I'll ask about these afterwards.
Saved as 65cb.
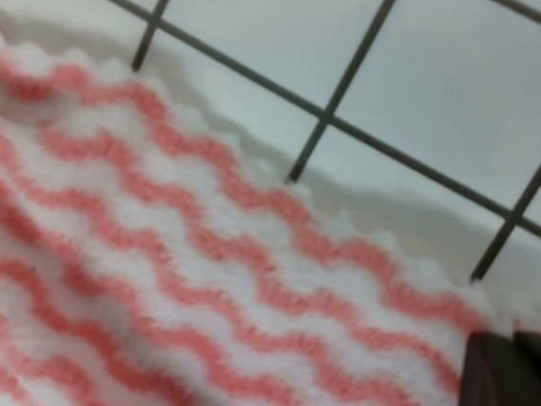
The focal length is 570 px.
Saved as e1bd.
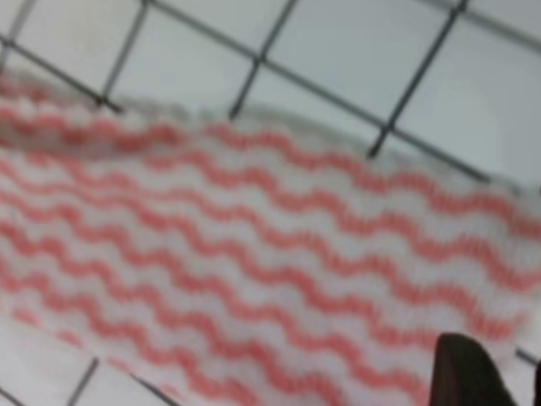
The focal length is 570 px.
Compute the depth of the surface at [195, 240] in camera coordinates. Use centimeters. 19.9 centimeters
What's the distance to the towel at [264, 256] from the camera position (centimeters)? 19.3 centimeters
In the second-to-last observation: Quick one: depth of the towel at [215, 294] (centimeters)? 14.2 centimeters
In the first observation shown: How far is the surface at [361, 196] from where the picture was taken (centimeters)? 14.2 centimeters
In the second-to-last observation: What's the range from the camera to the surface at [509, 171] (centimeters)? 13.6 centimeters
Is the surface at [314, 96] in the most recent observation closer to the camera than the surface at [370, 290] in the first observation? no
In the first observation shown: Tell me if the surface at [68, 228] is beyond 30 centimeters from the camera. no
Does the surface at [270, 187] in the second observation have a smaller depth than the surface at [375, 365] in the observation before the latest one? no
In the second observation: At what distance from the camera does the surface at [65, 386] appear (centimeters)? 21.9 centimeters
